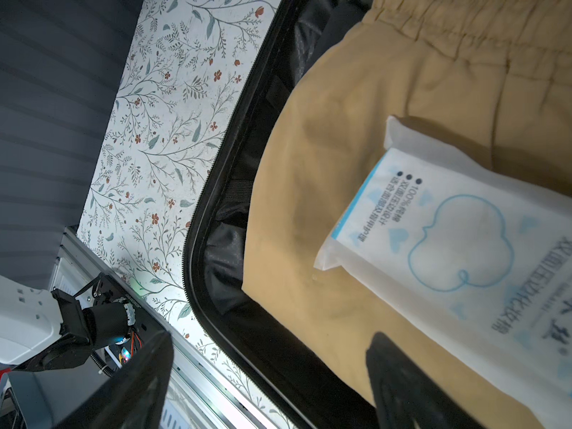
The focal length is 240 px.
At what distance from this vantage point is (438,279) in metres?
0.14

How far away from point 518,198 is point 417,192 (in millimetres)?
42

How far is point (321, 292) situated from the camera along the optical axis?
175 millimetres

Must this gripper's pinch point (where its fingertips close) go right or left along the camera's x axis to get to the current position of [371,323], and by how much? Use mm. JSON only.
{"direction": "right", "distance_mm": 63}

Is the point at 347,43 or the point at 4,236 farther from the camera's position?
the point at 4,236

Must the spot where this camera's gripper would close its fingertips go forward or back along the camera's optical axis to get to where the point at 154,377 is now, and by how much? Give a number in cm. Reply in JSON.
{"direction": "back", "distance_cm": 1.7}

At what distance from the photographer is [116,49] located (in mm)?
513

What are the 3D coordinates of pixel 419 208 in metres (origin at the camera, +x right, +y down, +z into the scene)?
(0.074, -0.003, 0.140)

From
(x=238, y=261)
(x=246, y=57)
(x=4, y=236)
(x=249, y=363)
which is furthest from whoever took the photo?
(x=4, y=236)

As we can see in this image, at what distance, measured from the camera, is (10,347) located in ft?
0.82

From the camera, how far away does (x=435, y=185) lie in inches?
5.39

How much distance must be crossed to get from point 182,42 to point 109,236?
14.85 inches

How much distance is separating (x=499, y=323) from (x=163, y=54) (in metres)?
0.57

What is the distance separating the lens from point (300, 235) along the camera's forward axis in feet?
0.58

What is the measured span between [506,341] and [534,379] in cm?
1.7

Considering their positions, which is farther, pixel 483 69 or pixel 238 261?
pixel 238 261

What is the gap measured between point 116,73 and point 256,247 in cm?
59.4

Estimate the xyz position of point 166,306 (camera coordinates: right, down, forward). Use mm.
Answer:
(-193, 138, 377)

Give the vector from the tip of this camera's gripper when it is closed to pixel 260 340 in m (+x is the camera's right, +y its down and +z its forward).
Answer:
(-0.017, 0.059, 0.125)

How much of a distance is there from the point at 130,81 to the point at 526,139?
2.019 feet

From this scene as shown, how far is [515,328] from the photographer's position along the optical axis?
12.1cm

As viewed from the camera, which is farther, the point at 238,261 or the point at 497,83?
the point at 238,261

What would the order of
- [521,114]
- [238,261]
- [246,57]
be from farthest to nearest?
[246,57] → [238,261] → [521,114]

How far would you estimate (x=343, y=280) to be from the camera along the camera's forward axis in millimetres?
169

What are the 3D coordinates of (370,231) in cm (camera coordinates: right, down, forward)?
(5.0, 1.0, 15.0)

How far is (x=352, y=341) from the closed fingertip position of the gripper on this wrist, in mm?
95

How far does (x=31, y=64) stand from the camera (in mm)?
411
